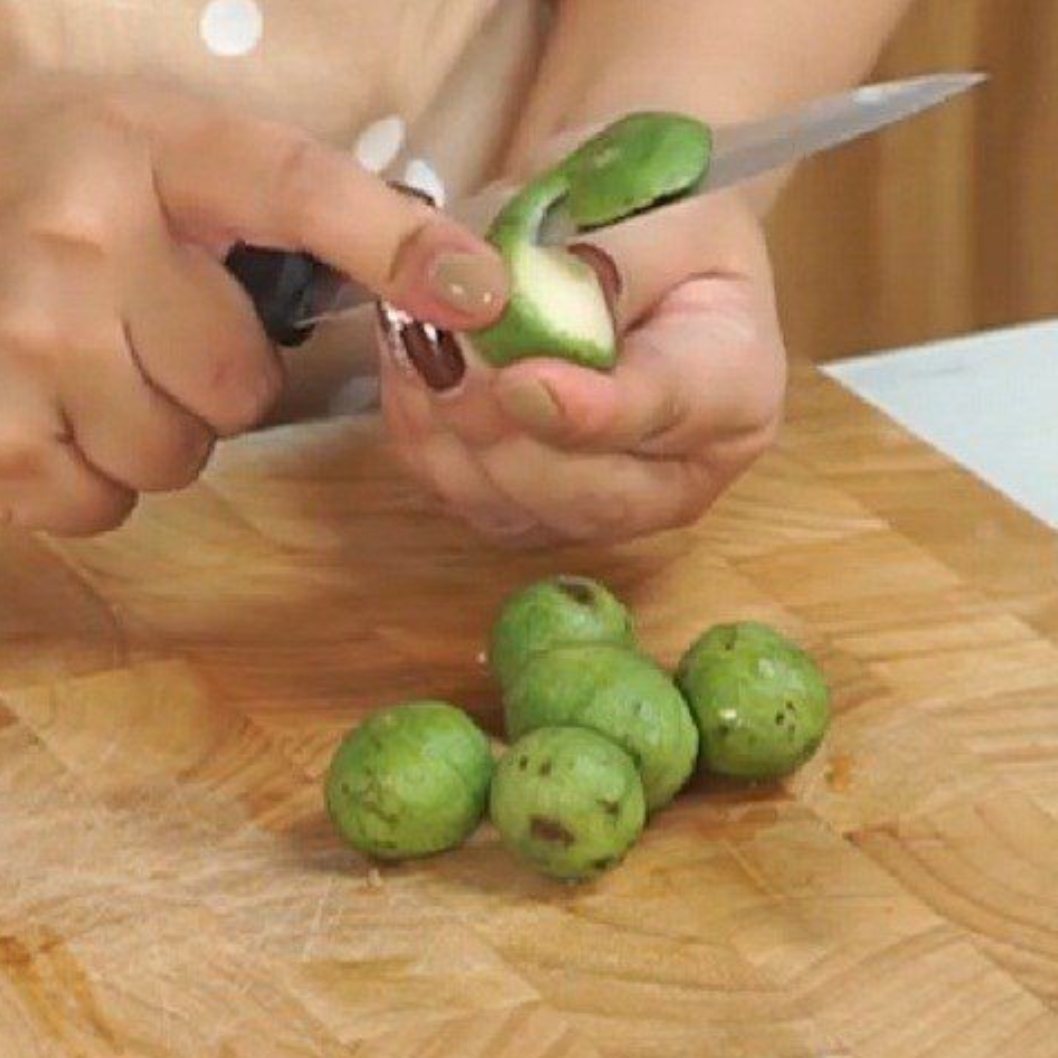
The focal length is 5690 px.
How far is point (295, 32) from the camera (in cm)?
122.8
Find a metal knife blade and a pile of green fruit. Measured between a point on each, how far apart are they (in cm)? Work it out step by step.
Metal knife blade: pixel (737, 155), depth ≈ 112.6 cm
Pile of green fruit: pixel (576, 737), depth ≈ 108.9 cm
Offset across the image ≈ 12.0 cm
Depth offset = 112.6 - 108.9 = 3.7 cm
Straight-line distance = √(offset across the image² + depth offset²) = √(12.0² + 3.7²) = 12.6 cm
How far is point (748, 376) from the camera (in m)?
1.19
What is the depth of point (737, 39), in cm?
126.2
